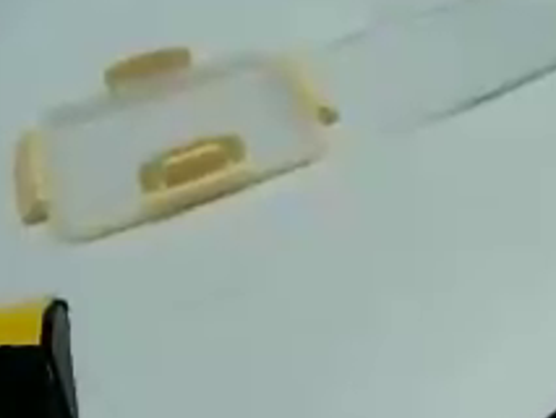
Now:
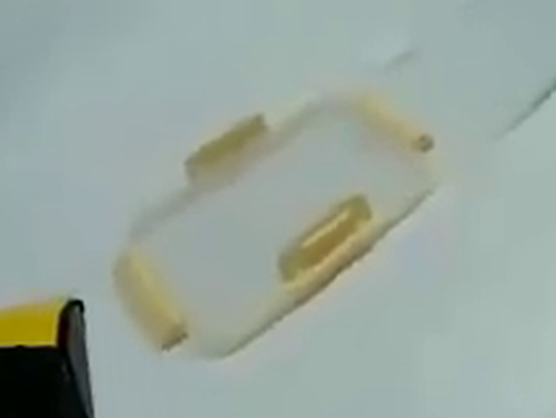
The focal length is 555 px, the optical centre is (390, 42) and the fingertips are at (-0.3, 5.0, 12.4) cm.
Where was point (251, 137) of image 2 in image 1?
[172, 67]
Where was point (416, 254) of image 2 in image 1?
[276, 208]
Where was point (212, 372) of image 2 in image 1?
[61, 254]
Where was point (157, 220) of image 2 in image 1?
[73, 119]
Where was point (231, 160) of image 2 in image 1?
[148, 83]
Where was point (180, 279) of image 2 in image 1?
[64, 170]
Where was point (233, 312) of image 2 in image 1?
[93, 207]
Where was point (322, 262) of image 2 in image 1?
[184, 185]
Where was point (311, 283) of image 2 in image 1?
[172, 202]
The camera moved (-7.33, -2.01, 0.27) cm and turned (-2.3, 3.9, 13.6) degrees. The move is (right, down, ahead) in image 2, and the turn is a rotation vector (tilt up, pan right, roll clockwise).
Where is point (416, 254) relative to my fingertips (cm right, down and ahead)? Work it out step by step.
In image 1: (276, 208)
Lens distortion: large, but it has little effect on this depth
Corrected for the turn = (276, 208) rotated by (2.3, -3.9, -13.6) degrees = (278, 213)
Disparity in x = 278 - 416 = -138 px
Pixels from centre = 278 - 390 = -112 px
Depth = (focal length * move right - pixels from centre * move ahead) / disparity = (555 * (-7.33) - (-112) * 0.27) / (-138) = (-4068.15 - (-30.24)) / (-138) = -4037.91 / (-138) = 29.3 cm
Right of the camera: about 1.5 cm
Down from the camera: about 11.8 cm
From the fingertips = (right, down, depth) - fingertips = (1.5, 11.8, 29.3) - (-0.3, 5.0, 12.4) = (1.8, 6.8, 16.9) cm
Would closing now pinch that exact spot? no
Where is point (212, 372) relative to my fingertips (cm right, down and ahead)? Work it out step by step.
In image 1: (61, 254)
Lens distortion: too large to triangulate
Estimated depth: about 23.0 cm
Right of the camera: about -8.8 cm
Down from the camera: about 16.3 cm
From the fingertips = (right, down, depth) - fingertips = (-8.8, 16.3, 23.0) - (-0.3, 5.0, 12.4) = (-8.5, 11.3, 10.6) cm
Would closing now pinch that exact spot? no
